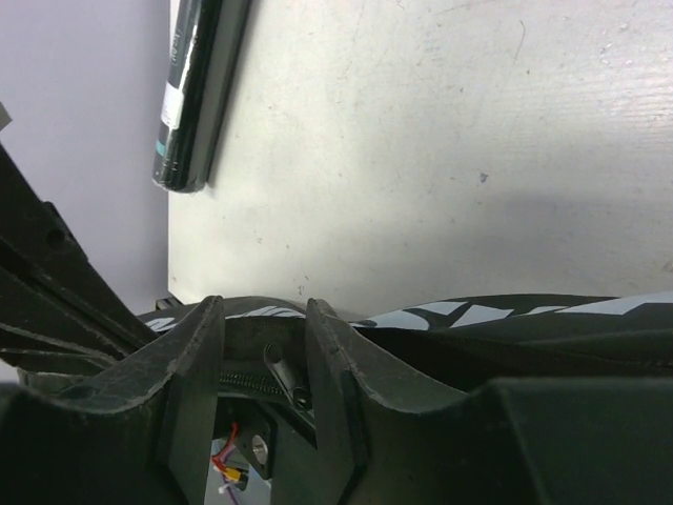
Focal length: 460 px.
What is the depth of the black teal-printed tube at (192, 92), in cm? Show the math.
Real size ≈ 6.5 cm
Edge pixels: (166, 87), (227, 99)
Size in pixels = √((227 − 166)² + (99 − 87)²) = 62 px
Depth = focal length × real size ÷ size in pixels = 460 × 6.5 ÷ 62 = 48.2 cm
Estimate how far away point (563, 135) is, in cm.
21.3
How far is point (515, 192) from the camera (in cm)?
23.4
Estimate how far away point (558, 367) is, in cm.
11.9
